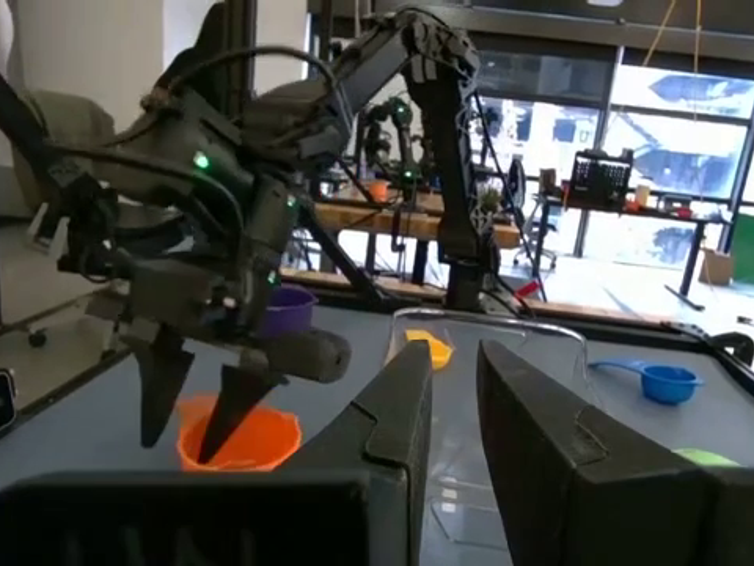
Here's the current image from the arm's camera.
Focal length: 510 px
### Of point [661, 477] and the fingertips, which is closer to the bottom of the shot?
point [661, 477]

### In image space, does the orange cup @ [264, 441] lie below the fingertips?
yes

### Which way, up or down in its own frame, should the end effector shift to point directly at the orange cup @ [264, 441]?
down

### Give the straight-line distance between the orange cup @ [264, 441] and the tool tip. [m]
0.313

